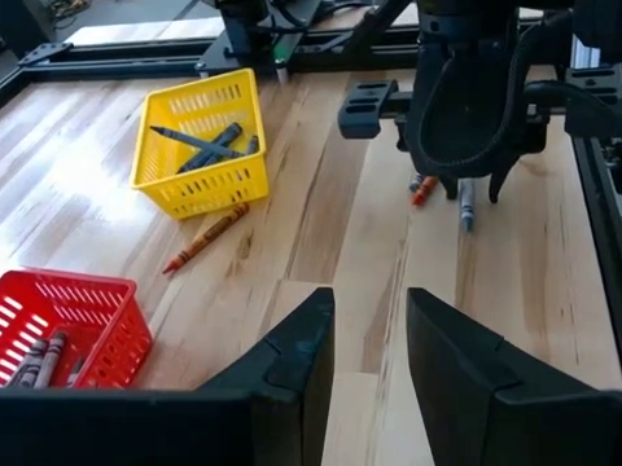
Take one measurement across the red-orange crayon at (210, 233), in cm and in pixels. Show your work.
Physical size ≈ 9.3 cm
Edges: (162, 274), (247, 203)
Apparent size = √((247 − 162)² + (274 − 203)²) = 111 px
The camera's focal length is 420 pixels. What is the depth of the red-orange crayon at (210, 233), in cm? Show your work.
Distance from the camera = focal length × physical size ÷ apparent size = 420 × 9.3 ÷ 111 = 35.2 cm
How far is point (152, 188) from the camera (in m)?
0.338
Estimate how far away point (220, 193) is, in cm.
36.6
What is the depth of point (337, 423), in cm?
24.8
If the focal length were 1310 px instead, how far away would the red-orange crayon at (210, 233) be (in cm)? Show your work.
Distance from the camera = focal length × physical size ÷ apparent size = 1310 × 9.3 ÷ 111 = 109.8 cm
